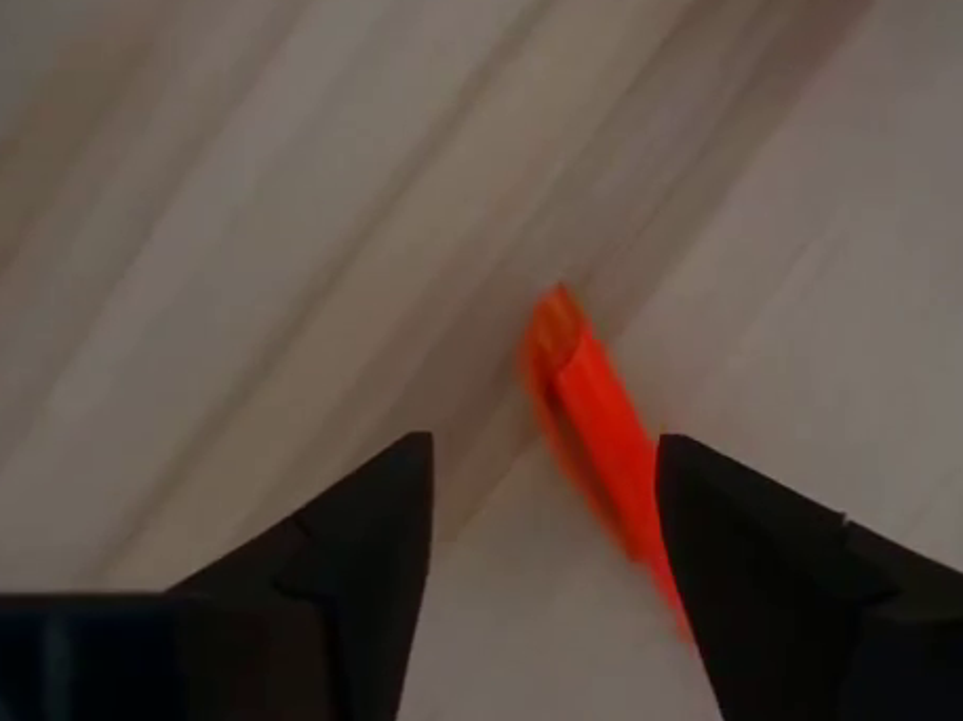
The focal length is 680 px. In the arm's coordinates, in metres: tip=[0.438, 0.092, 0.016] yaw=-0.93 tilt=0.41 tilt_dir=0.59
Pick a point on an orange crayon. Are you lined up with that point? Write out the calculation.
Orange crayon: at (601, 443)
Where the gripper would land: (547, 461)
Offset right in the picture ~ 0.009 m
Offset up in the picture ~ 0.004 m
Picture right, in the arm's axes = (cos(yaw), sin(yaw)) = (cos(-0.93), sin(-0.93)) = (0.598, -0.802)
Picture up, in the arm's axes = (-sin(yaw), cos(yaw)) = (0.802, 0.598)
Move = offset right * picture right + offset up * picture up = 0.009 * (0.598, -0.802) + 0.004 * (0.802, 0.598) = (0.009, -0.005) m
Target = tip + move = (0.438, 0.092) + (0.009, -0.005) = (0.447, 0.087) m
Length of the move = sqrt(0.009**2 + (-0.005)**2) = 0.010 m
Lined up (within 0.02 m)? 0.010 < 0.02, so yes
